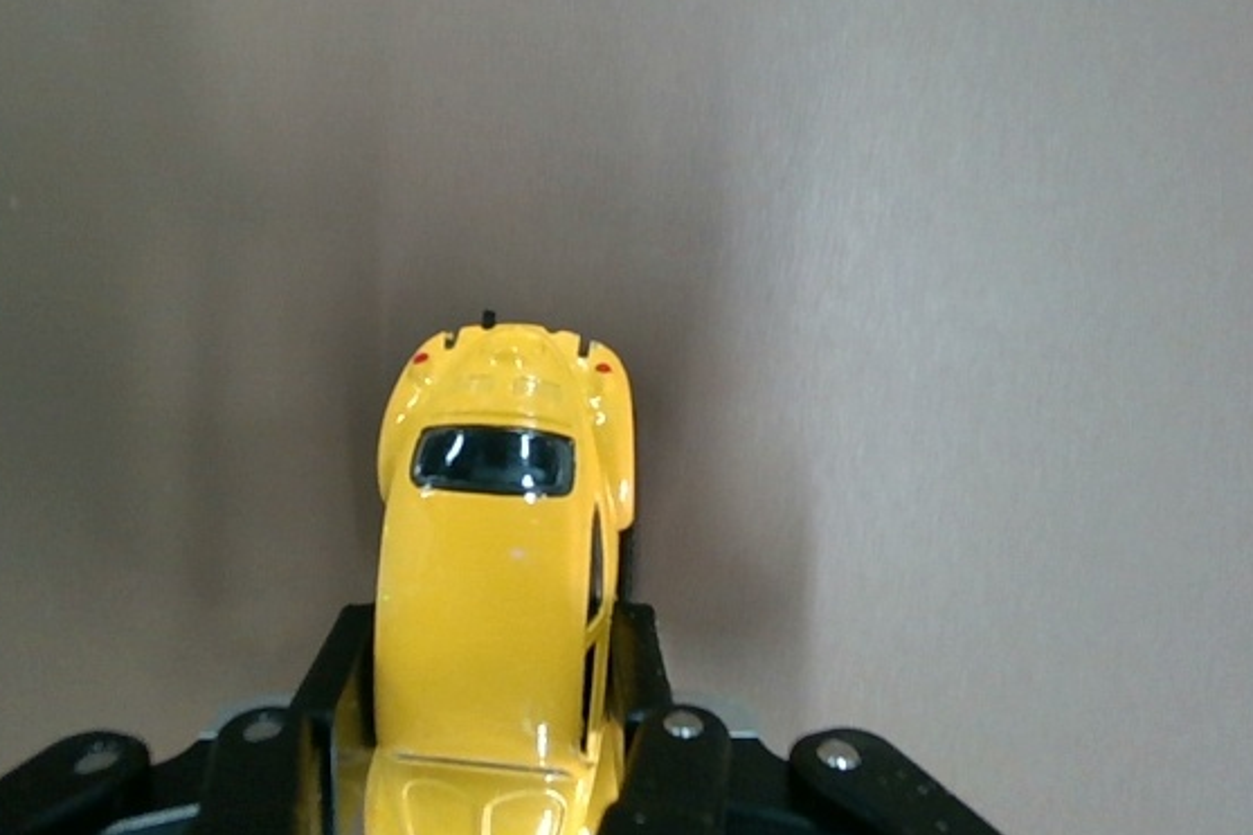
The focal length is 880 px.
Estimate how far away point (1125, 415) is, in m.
0.156
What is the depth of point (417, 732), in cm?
13.4
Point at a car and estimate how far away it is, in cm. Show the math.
Pixel: (505, 446)
Opposite edges: (378, 582), (616, 591)
Apparent size = √((616 − 378)² + (591 − 582)²) = 238 px
Physical size ≈ 3.9 cm
Depth = focal length × physical size ÷ apparent size = 880 × 3.9 ÷ 238 = 14.4 cm
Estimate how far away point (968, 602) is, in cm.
16.0
